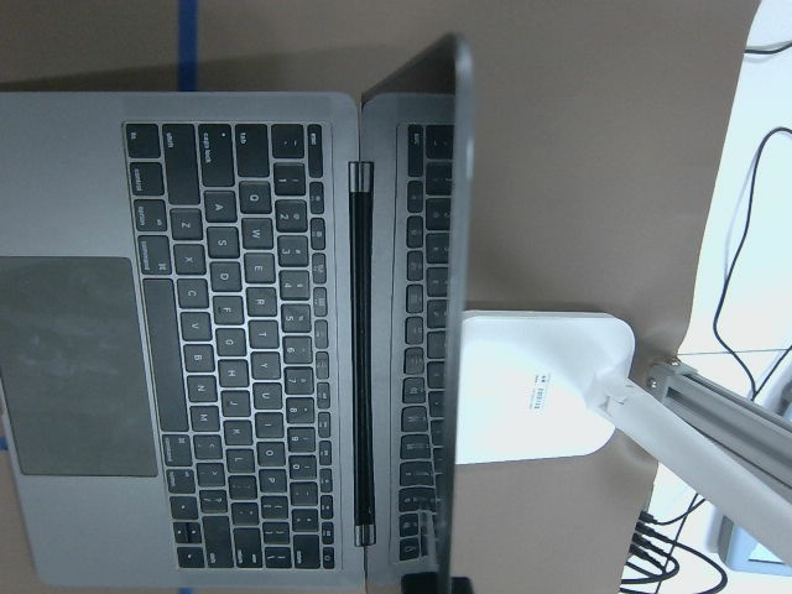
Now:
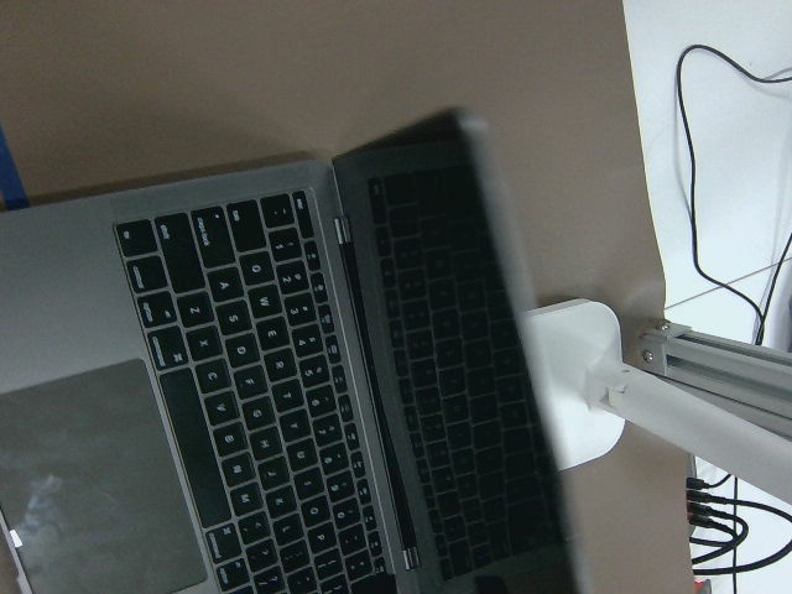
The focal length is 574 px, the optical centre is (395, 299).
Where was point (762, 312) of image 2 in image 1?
[757, 388]
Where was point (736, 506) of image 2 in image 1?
[674, 547]
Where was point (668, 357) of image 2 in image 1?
[670, 389]
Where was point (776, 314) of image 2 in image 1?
[769, 394]
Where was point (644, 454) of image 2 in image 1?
[615, 469]
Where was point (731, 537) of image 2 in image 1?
[660, 572]
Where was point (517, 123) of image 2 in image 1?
[614, 143]
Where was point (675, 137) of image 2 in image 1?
[737, 206]
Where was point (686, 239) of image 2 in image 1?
[714, 299]
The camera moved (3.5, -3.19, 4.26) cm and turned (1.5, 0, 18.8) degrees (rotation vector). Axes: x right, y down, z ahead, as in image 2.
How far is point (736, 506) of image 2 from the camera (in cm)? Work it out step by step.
In image 1: (674, 547)
Lens distortion: small
With the camera's turn undone = (674, 547) rotated by (-1.5, 0, -18.8) degrees = (745, 460)
Parallax in y = 460 - 506 = -46 px
Pixels from centre = 460 - 299 = 161 px
Depth = (focal length * move down - pixels from centre * move ahead) / parallax = (574 * (-3.19) - 161 * 4.26) / (-46) = (-1831.06 - 685.86) / (-46) = -2516.92 / (-46) = 54.7 cm
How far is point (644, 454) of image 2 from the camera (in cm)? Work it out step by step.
In image 1: (615, 469)
Lens distortion: small
With the camera's turn undone = (615, 469) rotated by (-1.5, 0, -18.8) degrees = (662, 404)
Parallax in y = 404 - 454 = -50 px
Pixels from centre = 404 - 299 = 105 px
Depth = (focal length * move down - pixels from centre * move ahead) / parallax = (574 * (-3.19) - 105 * 4.26) / (-50) = (-1831.06 - 447.3) / (-50) = -2278.36 / (-50) = 45.6 cm
